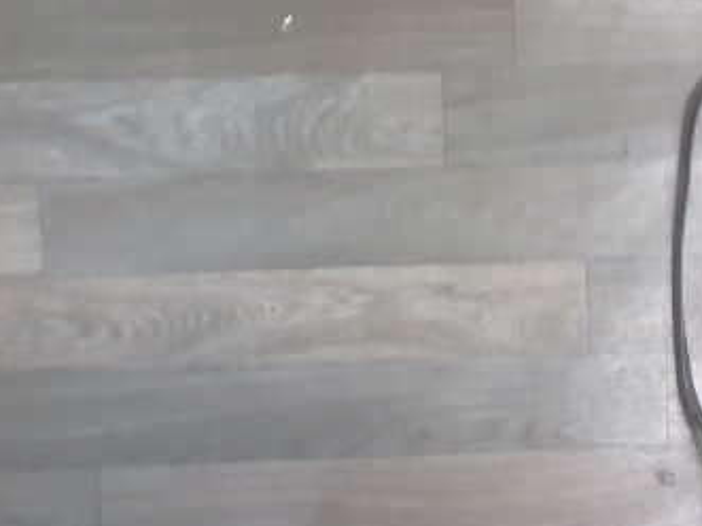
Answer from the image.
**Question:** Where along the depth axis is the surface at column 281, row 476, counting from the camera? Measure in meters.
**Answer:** 0.903 meters

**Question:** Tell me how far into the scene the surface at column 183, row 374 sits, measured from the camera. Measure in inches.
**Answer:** 35.3 inches

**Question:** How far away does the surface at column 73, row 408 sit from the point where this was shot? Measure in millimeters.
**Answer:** 902 millimeters

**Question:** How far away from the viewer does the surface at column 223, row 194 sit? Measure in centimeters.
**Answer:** 88.3 centimeters

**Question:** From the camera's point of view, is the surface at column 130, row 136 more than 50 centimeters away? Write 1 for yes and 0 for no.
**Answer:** 1

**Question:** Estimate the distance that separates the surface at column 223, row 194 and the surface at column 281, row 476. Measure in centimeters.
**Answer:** 20.1 centimeters

